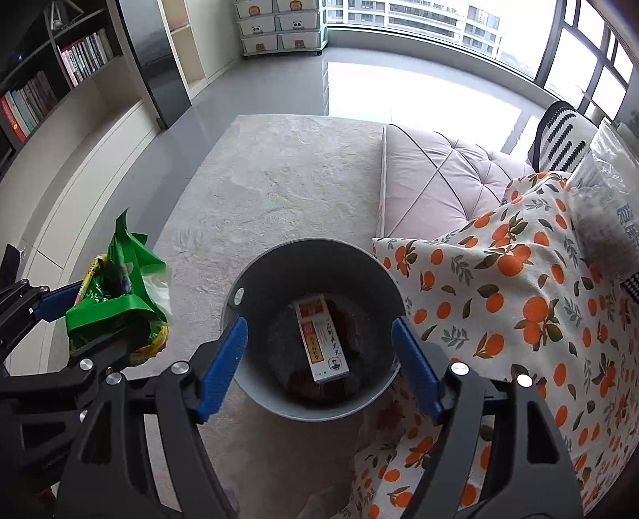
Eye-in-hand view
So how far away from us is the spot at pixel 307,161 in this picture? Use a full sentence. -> The depth of the spot at pixel 307,161 is 31.1 in.
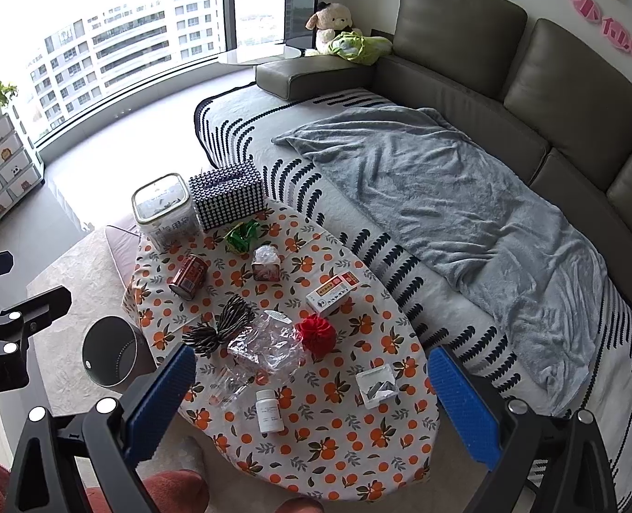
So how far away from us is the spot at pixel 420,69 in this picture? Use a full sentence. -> The depth of the spot at pixel 420,69 is 42.2 in.
